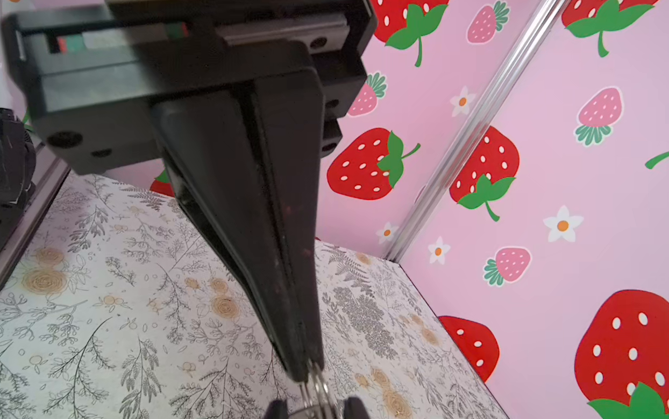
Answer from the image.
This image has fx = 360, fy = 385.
- What is the range offset of the spot at 579,256 behind the spot at 309,179 (inches)?
- 20.8 in.
- What is the range offset of the spot at 465,107 behind the spot at 199,55 (inches)?
- 29.7 in.
- What is the range offset of the spot at 377,111 behind the spot at 603,288 (inches)?
- 7.4 in.
- Taking depth into account, what's the distance between the spot at 579,256 and the spot at 603,288 (inches)?
- 2.4 in.
- What distance is the spot at 488,139 from the camera at (inches)?
- 33.2 in.
- Report the point-to-point distance between the spot at 309,179 and the spot at 488,139. (Unit: inches)
- 32.8 in.
- what's the real distance the spot at 465,107 to the spot at 377,111
(Unit: inches)
- 8.6 in.
